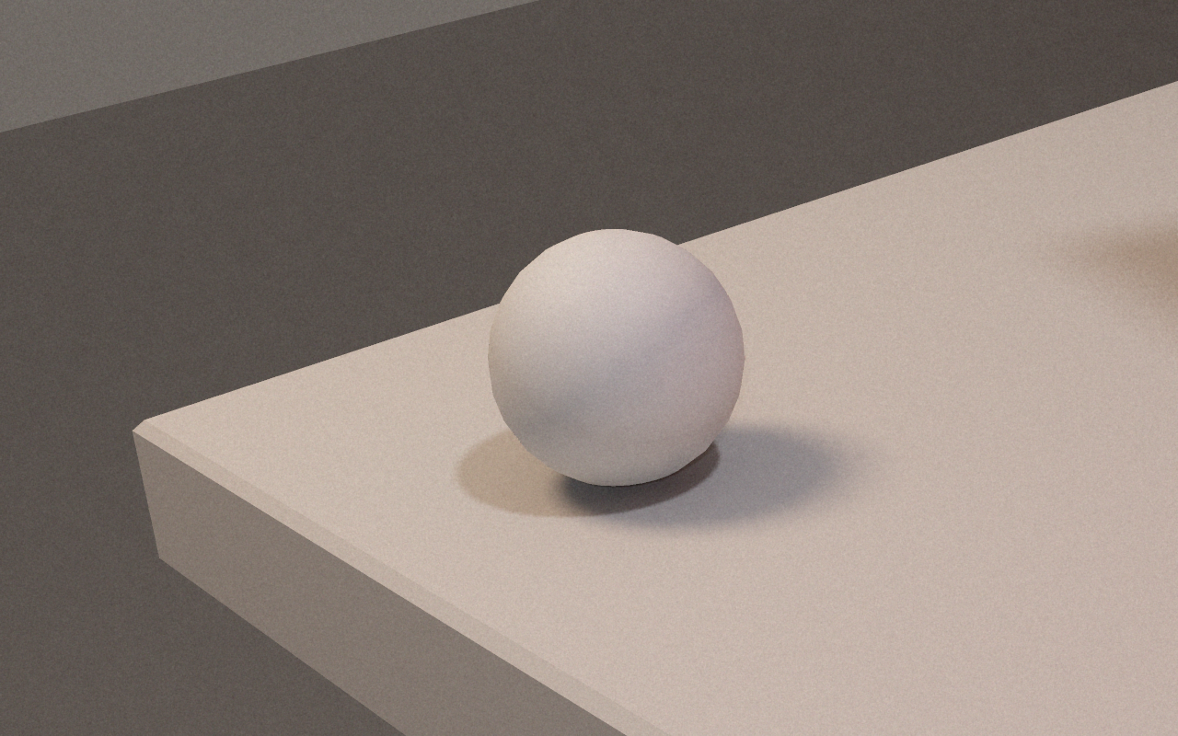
pixel (24,517) further from lens than pixel (675,462)
Return a boolean.

true

Tell me the distance from the camera to pixel (201,164). Give it in centimeters.

406

Next: pixel (673,235) or the ball at pixel (616,357), which is closer to the camera?

ball at pixel (616,357)

Is the camera closer to pixel (729,315) than to pixel (479,25)? Return a boolean.

true

Is the separation between pixel (729,361) and the camera under 50 centimetres? Return a boolean.

true

